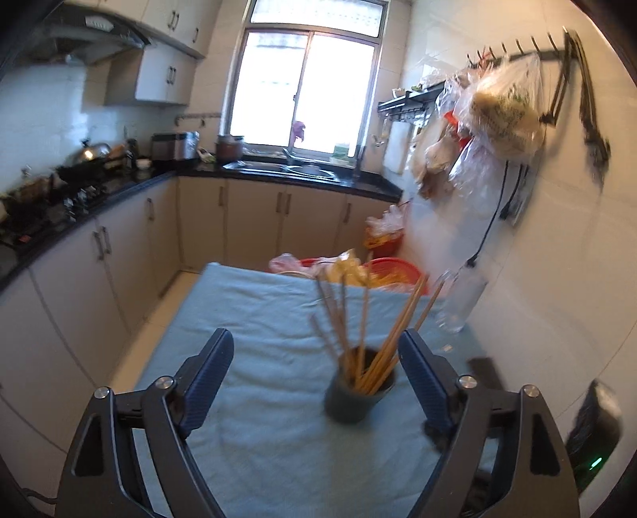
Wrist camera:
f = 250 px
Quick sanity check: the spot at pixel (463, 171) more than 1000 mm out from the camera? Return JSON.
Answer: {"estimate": false}
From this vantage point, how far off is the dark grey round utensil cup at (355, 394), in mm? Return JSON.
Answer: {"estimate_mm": 260}
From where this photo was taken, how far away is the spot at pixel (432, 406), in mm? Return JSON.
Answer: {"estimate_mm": 75}
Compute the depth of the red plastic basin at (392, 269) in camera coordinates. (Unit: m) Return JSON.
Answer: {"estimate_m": 1.045}
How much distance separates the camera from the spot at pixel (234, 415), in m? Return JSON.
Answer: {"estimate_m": 0.286}
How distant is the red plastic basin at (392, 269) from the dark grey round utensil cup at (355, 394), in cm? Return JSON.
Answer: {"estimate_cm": 84.7}
